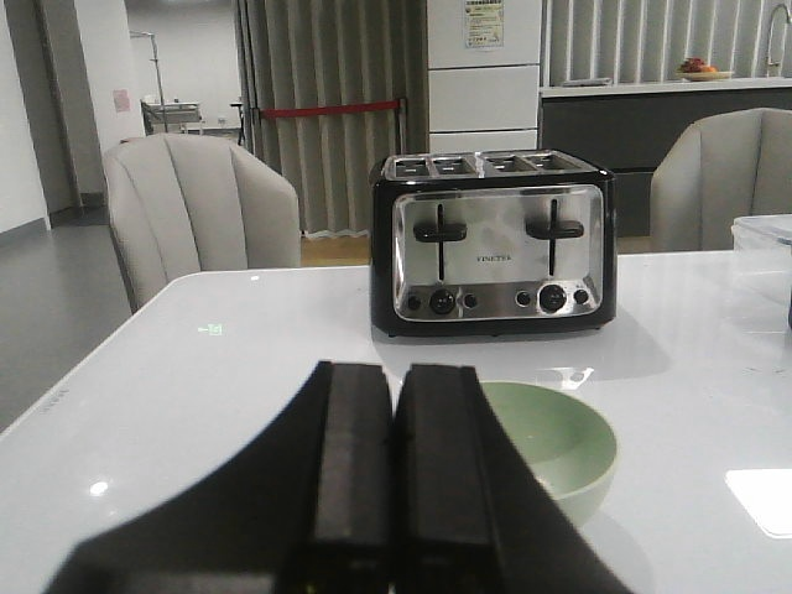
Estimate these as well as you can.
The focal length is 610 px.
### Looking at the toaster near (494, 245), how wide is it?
Around 24.9 centimeters across.

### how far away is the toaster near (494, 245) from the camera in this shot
I'd estimate 62.7 centimeters.

